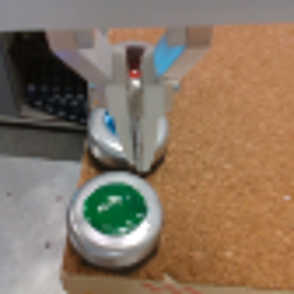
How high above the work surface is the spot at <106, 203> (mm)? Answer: 37
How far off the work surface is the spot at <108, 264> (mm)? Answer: 16
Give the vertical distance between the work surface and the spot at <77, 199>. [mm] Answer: 30
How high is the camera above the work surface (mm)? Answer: 267
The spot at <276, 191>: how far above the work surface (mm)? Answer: 0
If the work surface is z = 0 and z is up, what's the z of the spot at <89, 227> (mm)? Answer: 31
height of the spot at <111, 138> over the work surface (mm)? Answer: 39
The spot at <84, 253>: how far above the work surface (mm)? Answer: 18
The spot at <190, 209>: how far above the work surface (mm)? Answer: 0
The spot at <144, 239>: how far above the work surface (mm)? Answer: 29
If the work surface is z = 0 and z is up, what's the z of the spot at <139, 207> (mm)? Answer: 38
